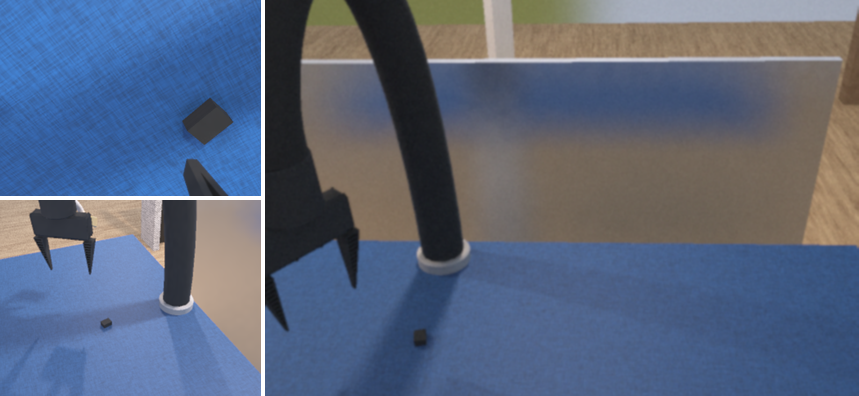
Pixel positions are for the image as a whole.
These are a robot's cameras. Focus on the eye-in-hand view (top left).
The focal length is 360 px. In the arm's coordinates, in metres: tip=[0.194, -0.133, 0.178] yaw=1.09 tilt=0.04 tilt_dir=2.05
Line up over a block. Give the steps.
Block: pixel (207, 121)
Going straight down, the gripper lands at: (41, 37)
Offset right in the picture: about 0.100 m
Offset up in the picture: about -0.049 m
Picture right, in the arm's axes = (cos(yaw), sin(yaw)) = (cos(1.09), sin(1.09)) = (0.462, 0.887)
Picture up, in the arm's axes = (-sin(yaw), cos(yaw)) = (-0.887, 0.462)
Move = offset right * picture right + offset up * picture up = 0.100 * (0.462, 0.887) + (-0.049) * (-0.887, 0.462) = (0.090, 0.066) m
Goal = tip + move = (0.194, -0.133) + (0.090, 0.066) = (0.284, -0.067) m
Length of the move = sqrt(0.090^2 + 0.066^2) = 0.112 m
Lined up before the move (within 0.02 m)? 0.112 >= 0.02, so no
